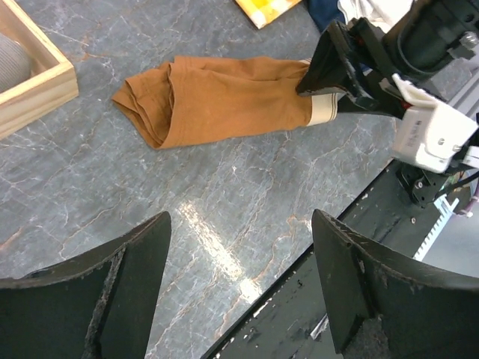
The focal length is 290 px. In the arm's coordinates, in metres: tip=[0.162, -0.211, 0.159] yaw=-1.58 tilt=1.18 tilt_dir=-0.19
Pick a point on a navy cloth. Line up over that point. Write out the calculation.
Navy cloth: pixel (325, 11)
Where the gripper would land: (179, 237)
Offset right in the image ≈ 0.183 m
Offset up in the image ≈ 0.317 m
Image right, in the arm's axes = (cos(yaw), sin(yaw)) = (cos(-1.58), sin(-1.58)) = (-0.009, -1.000)
Image up, in the arm's axes = (-sin(yaw), cos(yaw)) = (1.000, -0.009)
Move = offset right × image right + offset up × image up = 0.183 × (-0.009, -1.000) + 0.317 × (1.000, -0.009) = (0.315, -0.186) m
Target = tip + move = (0.162, -0.211) + (0.315, -0.186) = (0.477, -0.397) m
Distance to move = √(0.315² + (-0.186)²) = 0.366 m
Already lined up (within 0.02 m)? 0.366 ≥ 0.02, so no
